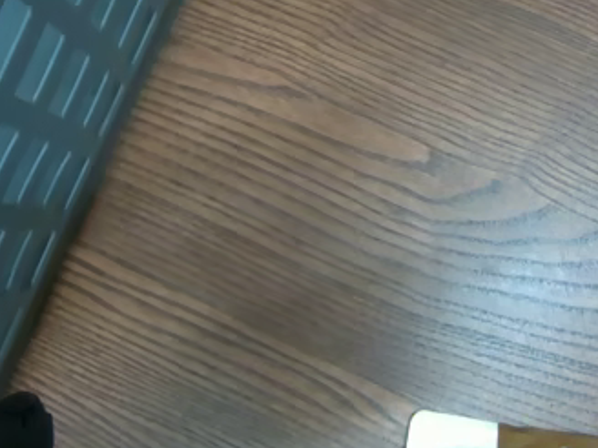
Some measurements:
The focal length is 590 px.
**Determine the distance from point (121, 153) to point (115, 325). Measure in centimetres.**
8.9 cm

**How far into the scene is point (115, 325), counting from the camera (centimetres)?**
31.6 cm

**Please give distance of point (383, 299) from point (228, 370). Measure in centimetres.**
8.7 cm

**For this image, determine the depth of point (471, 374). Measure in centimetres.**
29.3 cm

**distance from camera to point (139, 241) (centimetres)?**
31.8 cm

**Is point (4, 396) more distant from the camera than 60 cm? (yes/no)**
no

